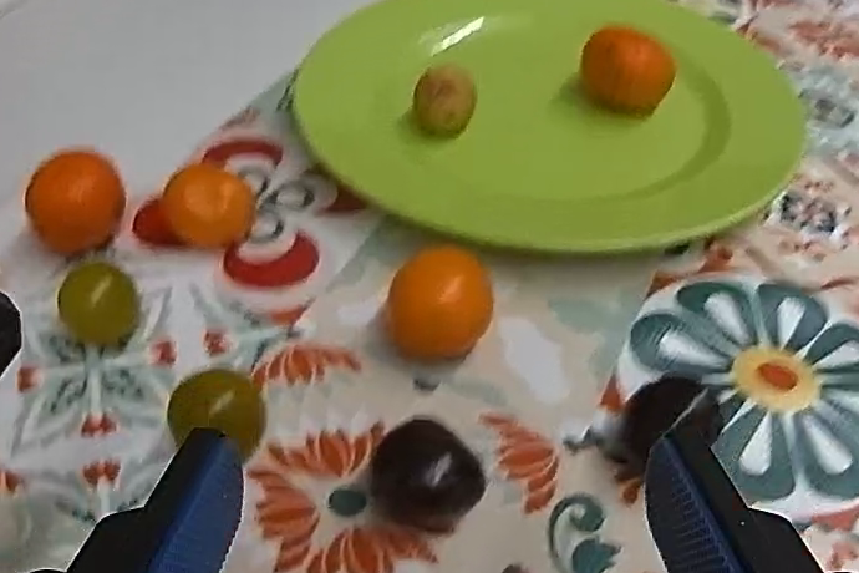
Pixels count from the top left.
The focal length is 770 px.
Would a person facing the camera see the dark fruit at (430, 478) to the left of the green fruit at (97, 299)?
(A) yes
(B) no
Answer: (A) yes
Sweeping the large orange at (443, 299) farther from the green fruit at (97, 299): fingers go on which side of the large orange at (443, 299), right or left, in the camera view?
(A) right
(B) left
Answer: (B) left
Rotating the picture 90 degrees counterclockwise, which would sit farther right, the dark fruit at (430, 478) or the large orange at (443, 299)?
(A) the dark fruit
(B) the large orange
Answer: (A) the dark fruit
